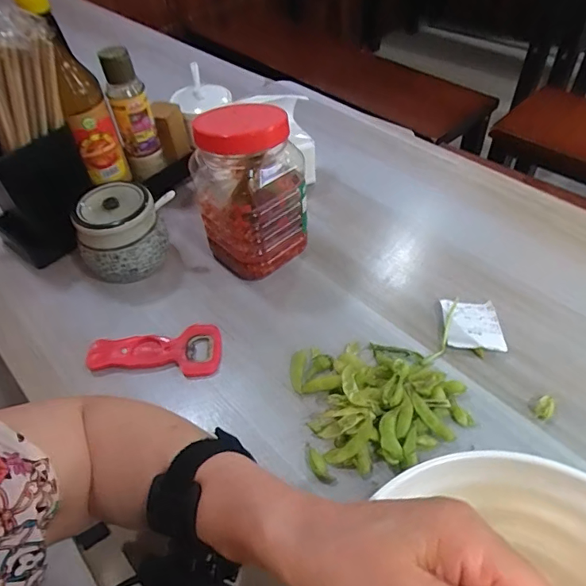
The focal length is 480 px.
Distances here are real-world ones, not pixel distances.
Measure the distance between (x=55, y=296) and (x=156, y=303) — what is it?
0.387 ft

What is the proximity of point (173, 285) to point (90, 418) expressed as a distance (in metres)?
0.229

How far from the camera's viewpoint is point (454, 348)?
452 mm

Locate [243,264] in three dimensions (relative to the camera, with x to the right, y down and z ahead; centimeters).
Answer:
(-5.3, -3.0, 51.1)

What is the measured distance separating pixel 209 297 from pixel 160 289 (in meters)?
0.060

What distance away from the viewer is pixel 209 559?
26.6 cm

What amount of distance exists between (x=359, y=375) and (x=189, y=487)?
0.195 meters

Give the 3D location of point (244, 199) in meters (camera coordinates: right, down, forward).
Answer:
(-0.046, -0.090, 0.460)

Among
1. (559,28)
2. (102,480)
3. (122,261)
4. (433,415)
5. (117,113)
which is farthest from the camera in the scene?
(559,28)

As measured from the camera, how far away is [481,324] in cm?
46.5

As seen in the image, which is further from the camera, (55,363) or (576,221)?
(576,221)

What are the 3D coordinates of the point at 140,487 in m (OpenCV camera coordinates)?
(-0.091, 0.116, 0.284)

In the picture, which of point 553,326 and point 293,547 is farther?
point 553,326

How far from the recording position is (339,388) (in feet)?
1.370

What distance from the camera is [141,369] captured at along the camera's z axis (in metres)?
0.458

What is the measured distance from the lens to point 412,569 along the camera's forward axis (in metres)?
0.177

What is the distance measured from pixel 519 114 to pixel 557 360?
42.75 inches

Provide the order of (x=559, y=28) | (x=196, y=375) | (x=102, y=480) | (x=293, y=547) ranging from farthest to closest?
(x=559, y=28) → (x=196, y=375) → (x=102, y=480) → (x=293, y=547)

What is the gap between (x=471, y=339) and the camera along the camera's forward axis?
45.1cm

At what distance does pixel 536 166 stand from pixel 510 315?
916mm

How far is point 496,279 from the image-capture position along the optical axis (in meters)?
0.554

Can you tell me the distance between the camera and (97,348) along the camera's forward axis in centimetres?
46.4
